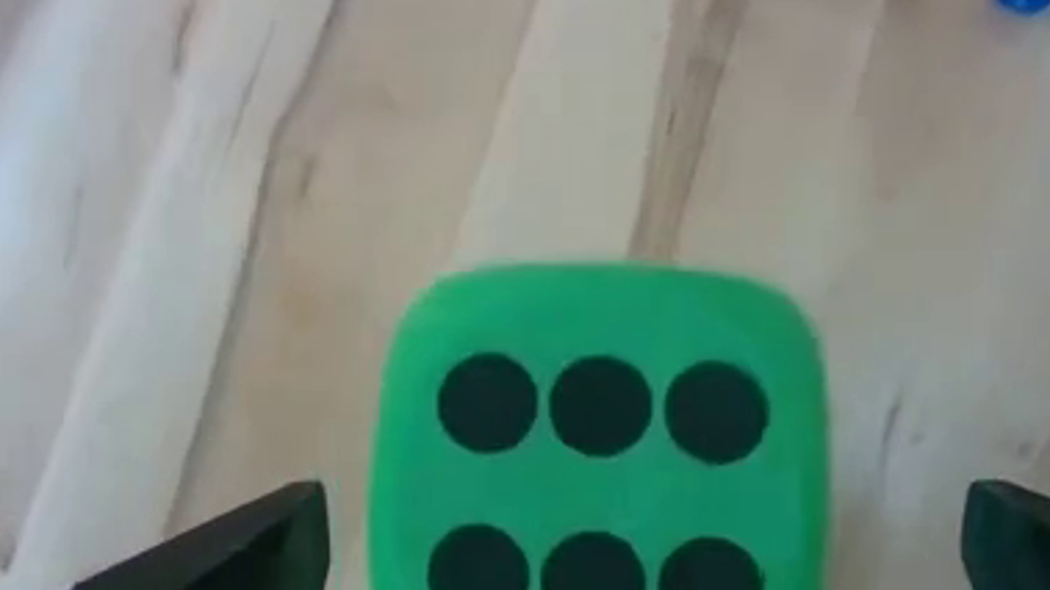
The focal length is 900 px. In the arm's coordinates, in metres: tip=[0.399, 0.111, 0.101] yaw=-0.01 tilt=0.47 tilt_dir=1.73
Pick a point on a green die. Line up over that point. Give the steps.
Green die: pixel (597, 533)
Spot straight below the gripper: (652, 500)
Gap right in the picture ≈ -0.009 m
Gap up in the picture ≈ -0.005 m
Picture right, in the arm's axes = (cos(yaw), sin(yaw)) = (cos(-0.01), sin(-0.01)) = (1.000, -0.010)
Picture up, in the arm's axes = (-sin(yaw), cos(yaw)) = (0.010, 1.000)
Move = gap right · picture right + gap up · picture up = -0.009 · (1.000, -0.010) + (-0.005) · (0.010, 1.000) = (-0.009, -0.005) m
Target = tip + move = (0.399, 0.111) + (-0.009, -0.005) = (0.390, 0.106) m
Length of the move = √((-0.009)² + (-0.005)²) = 0.010 m
Lined up before moving (within 0.02 m)? 0.010 < 0.02, so yes
